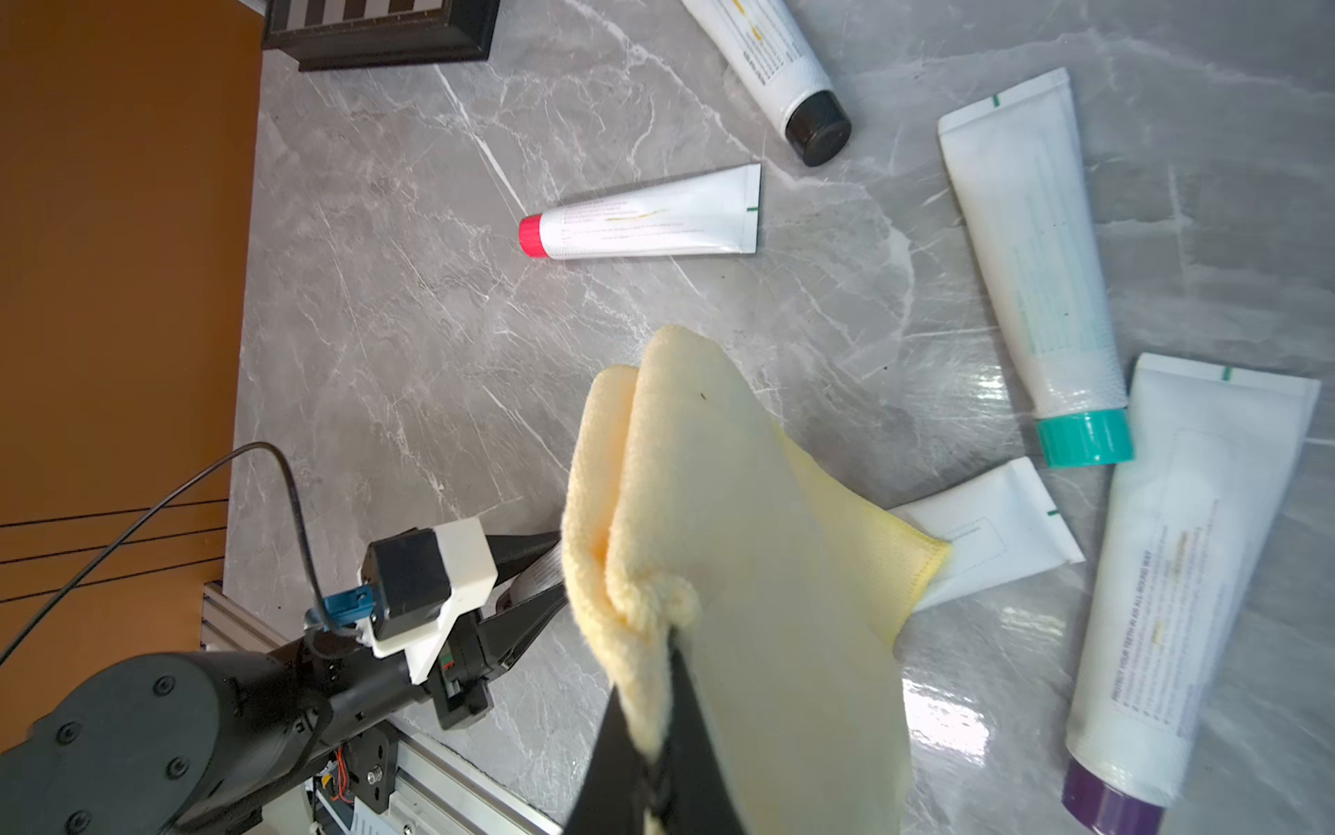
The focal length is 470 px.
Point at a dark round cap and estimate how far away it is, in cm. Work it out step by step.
Location: (818, 131)
Edge pixels: (800, 103), (836, 153)
Size in pixels = sqrt((836 - 800)^2 + (153 - 103)^2) = 62 px
True size: about 3.0 cm
Depth = focal length * true size / size in pixels = 470 * 3.0 / 62 = 22.7 cm
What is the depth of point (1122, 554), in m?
0.185
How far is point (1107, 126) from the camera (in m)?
0.203
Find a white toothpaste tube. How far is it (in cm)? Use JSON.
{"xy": [697, 216], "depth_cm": 28.5}
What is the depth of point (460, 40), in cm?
38.0
